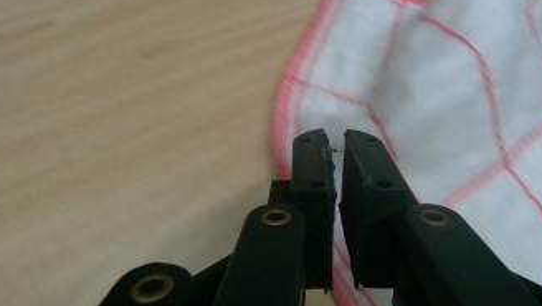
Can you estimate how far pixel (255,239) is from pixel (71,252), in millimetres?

approx 112 millimetres

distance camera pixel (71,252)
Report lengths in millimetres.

146 millimetres from the camera.

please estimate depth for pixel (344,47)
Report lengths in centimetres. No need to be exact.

It's about 20 centimetres away.

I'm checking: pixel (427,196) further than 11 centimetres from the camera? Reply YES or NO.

YES

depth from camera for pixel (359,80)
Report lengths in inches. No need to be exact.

Pixel (359,80) sits about 7 inches away.

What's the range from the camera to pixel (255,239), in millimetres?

Around 66 millimetres.

